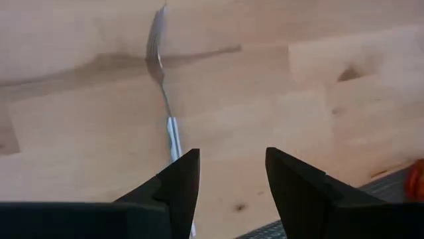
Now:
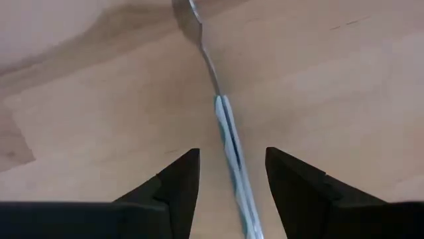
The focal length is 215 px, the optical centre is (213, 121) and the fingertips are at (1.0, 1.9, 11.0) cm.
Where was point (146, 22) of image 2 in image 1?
[126, 66]
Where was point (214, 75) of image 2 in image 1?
[167, 103]
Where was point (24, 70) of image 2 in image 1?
[23, 85]
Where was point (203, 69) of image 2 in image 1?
[161, 99]
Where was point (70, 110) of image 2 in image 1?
[58, 117]
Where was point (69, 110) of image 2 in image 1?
[57, 117]
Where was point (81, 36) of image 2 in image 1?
[75, 68]
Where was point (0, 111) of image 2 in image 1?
[0, 112]
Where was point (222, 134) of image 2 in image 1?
[170, 143]
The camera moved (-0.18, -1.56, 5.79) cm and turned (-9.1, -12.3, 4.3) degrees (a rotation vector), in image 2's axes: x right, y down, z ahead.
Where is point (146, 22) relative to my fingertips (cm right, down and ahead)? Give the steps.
Match in image 1: (126, 66)
Lens distortion: small
Without the rotation = (126, 66) rotated by (9.1, 12.3, -4.3) degrees = (168, 38)
Disparity in x = 168 - 146 = 22 px
Pixels from centre = 168 - 213 = -45 px
Depth = (focal length * move right - pixels from centre * move ahead) / disparity = (215 * (-0.18) - (-45) * 5.79) / 22 = (-38.7 - (-260.55)) / 22 = 221.85 / 22 = 10.1 cm
Right of the camera = (x - centre x) * depth / focal length = (146 - 213) * 10.1 / 215 = -3.1 cm
Down from the camera = (y - centre y) * depth / focal length = (22 - 121) * 10.1 / 215 = -4.7 cm
From the fingertips = (right, down, depth) - fingertips = (-3.1, -4.7, 10.1) - (1.0, 1.9, 11.0) = (-4.1, -6.6, -0.9) cm
Between the fingers? no
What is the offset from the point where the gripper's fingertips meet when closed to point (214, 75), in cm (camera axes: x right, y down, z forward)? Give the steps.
Match in image 1: (167, 103)
Lens distortion: small
Without the rotation = (167, 103) rotated by (9.1, 12.3, -4.3) degrees = (211, 70)
Disparity in y = 70 - 75 = -5 px, too small to triangulate
Depth by eye ≈ 11.1 cm
Right of the camera = (x - centre x) * depth / focal length = (214 - 213) * 11.1 / 215 = 0.1 cm
Down from the camera = (y - centre y) * depth / focal length = (75 - 121) * 11.1 / 215 = -2.4 cm
From the fingertips = (right, down, depth) - fingertips = (0.1, -2.4, 11.1) - (1.0, 1.9, 11.0) = (-0.9, -4.3, 0.1) cm
Between the fingers? no
